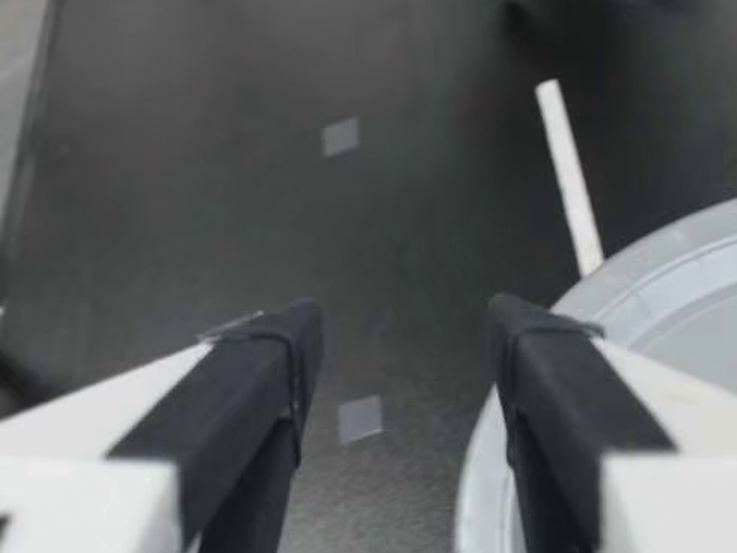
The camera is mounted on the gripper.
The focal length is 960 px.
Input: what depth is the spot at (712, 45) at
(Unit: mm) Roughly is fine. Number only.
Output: 428
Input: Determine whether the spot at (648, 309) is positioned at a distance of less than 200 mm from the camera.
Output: Nope
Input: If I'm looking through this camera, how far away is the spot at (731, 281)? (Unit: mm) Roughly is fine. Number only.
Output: 358
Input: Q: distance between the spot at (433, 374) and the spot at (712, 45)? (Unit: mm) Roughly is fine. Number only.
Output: 195
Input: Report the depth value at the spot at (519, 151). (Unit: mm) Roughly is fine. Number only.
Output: 433
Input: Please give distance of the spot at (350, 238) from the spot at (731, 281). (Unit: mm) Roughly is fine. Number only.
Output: 167
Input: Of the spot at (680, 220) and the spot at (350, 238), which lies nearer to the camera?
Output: spot at (680, 220)
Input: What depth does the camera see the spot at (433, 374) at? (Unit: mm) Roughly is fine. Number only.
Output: 381
